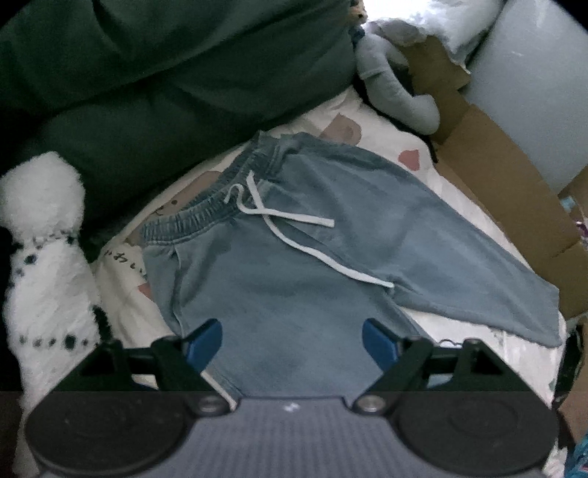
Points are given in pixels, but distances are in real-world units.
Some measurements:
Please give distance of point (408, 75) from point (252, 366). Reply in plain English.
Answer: They're about 76.7cm apart.
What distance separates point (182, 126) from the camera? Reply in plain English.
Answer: Around 35.3cm.
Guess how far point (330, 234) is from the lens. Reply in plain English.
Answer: The camera is 41.0cm from point (330, 234).
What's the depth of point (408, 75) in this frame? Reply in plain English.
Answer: Maybe 56.8cm.
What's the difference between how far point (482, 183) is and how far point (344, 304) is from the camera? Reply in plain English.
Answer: 25.7cm behind.
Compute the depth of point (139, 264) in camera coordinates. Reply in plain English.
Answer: Roughly 34.1cm.
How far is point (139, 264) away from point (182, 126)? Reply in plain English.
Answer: Just about 21.4cm.
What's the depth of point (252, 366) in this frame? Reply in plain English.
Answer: Point (252, 366) sits about 30.5cm away.
